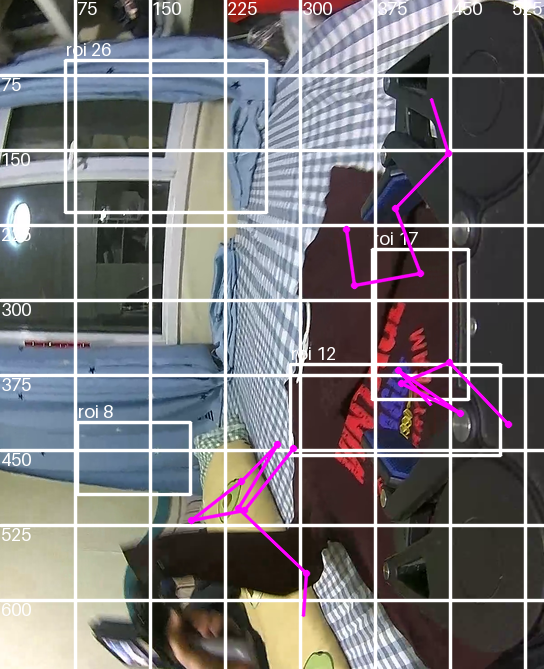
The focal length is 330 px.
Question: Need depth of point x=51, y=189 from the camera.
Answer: 119.9 cm, roughly.

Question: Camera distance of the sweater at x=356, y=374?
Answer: 47.1 cm or so.

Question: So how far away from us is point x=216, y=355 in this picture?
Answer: Somewhere near 149.2 cm.

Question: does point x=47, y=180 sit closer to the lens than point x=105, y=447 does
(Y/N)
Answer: Y.

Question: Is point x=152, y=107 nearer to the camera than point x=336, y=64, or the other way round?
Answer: Point x=336, y=64 is closer to the camera.

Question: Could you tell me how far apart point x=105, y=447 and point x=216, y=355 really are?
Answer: Roughly 81.2 cm.

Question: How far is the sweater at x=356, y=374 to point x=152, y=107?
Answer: approx 140.6 cm

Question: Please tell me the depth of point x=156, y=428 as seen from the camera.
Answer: Somewhere near 160.2 cm.

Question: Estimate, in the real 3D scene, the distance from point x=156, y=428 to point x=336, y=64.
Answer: Close to 166.3 cm.

